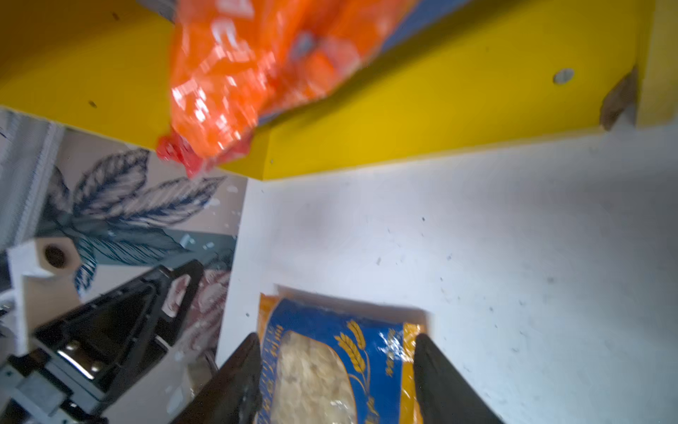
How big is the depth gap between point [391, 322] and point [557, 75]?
approximately 5.7cm
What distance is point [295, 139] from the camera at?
approximately 41.8cm
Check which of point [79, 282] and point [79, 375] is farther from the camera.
point [79, 282]
